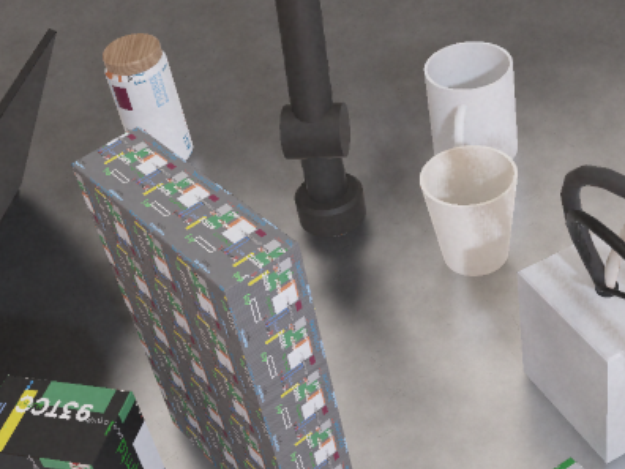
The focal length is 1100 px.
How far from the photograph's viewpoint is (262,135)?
1232 mm

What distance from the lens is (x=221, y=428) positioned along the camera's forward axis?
81.4 cm

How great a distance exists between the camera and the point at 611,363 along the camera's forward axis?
762mm

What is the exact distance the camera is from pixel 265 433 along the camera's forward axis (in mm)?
724

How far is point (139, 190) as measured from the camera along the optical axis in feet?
2.362

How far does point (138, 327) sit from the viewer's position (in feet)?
2.806

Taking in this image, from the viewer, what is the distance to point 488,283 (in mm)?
1000

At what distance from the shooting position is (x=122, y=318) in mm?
1048

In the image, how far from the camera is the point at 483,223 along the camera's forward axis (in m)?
0.956
